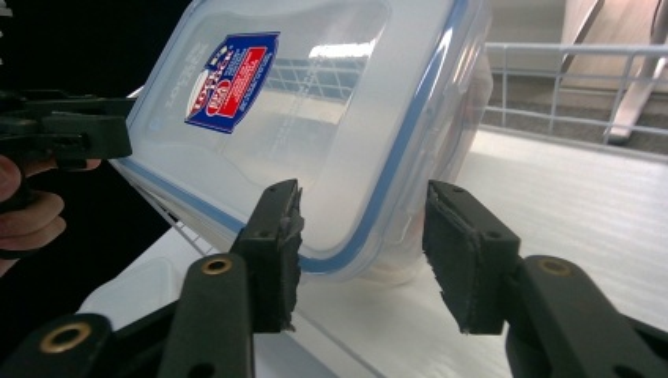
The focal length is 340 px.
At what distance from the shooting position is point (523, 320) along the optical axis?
67 millimetres

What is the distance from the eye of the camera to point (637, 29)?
155.5 cm

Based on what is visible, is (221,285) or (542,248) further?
(542,248)

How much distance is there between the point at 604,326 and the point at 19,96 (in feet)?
1.078

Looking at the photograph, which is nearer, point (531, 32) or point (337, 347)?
point (337, 347)

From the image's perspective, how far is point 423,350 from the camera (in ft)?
1.006

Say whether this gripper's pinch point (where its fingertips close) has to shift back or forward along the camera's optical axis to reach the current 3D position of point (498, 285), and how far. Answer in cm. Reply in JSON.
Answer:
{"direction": "back", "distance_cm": 3.9}

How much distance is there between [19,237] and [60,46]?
0.937 m

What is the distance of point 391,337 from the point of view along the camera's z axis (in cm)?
32.4

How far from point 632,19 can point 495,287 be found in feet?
7.303

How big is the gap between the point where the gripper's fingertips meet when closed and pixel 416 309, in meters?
0.258

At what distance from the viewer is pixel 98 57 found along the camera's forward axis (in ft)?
3.207

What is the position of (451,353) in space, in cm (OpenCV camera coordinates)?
(10.3, 14.4, 29.7)

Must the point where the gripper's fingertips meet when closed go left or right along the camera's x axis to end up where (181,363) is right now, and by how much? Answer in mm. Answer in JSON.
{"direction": "left", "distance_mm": 30}

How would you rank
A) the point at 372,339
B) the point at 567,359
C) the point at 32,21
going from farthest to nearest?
the point at 32,21 > the point at 372,339 > the point at 567,359

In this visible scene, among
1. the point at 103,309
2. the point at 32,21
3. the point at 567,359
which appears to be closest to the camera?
the point at 567,359

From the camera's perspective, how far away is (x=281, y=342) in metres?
0.370

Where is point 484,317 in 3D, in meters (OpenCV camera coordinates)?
(0.033, 0.028, 0.075)

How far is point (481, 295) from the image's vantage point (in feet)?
0.241

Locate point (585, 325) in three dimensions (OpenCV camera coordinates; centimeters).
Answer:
(3.9, 2.1, 5.3)

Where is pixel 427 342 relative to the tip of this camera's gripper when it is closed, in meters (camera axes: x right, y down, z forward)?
(0.077, 0.133, 0.197)

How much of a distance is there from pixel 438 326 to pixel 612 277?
15.7 cm

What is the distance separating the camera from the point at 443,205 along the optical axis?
0.296 ft

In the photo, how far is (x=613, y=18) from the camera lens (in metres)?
1.669

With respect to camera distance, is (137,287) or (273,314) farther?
(137,287)

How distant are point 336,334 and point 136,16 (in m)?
1.110

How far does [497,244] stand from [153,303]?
1.656 feet
